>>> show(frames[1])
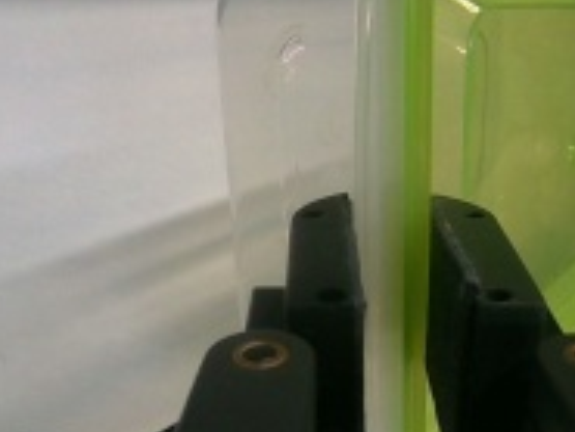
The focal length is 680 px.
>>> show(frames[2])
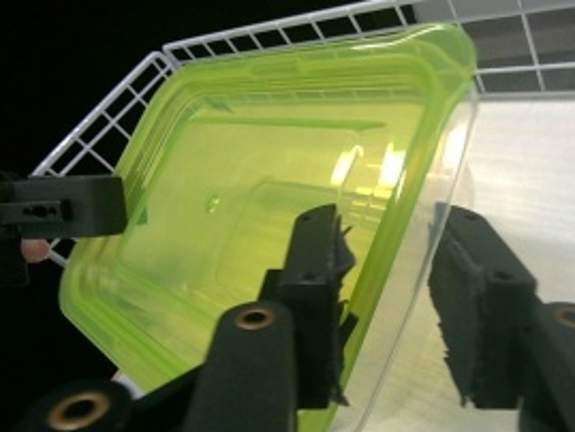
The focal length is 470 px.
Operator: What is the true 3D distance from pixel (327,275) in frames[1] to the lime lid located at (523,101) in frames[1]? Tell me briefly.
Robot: Estimated: 4.5 inches.
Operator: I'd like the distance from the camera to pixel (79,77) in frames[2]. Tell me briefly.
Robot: 43.0 inches from the camera.
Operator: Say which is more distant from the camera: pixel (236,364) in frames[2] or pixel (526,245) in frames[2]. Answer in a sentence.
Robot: Pixel (526,245) in frames[2] is more distant.
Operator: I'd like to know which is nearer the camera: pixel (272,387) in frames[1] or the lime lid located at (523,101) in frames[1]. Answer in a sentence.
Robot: The nearer one is pixel (272,387) in frames[1].
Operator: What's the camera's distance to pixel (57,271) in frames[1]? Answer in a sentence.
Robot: It's roughly 6.5 inches from the lens.
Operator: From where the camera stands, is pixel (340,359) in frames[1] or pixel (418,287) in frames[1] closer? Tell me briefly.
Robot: Pixel (340,359) in frames[1], by the look of it.
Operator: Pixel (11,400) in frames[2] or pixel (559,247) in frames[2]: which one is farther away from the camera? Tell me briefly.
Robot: Pixel (11,400) in frames[2].
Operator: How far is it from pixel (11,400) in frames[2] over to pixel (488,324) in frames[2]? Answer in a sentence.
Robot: I get 53.8 inches.
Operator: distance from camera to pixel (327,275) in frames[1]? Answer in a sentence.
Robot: Its depth is about 3.5 inches.
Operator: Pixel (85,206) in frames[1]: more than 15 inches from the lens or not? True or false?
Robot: False
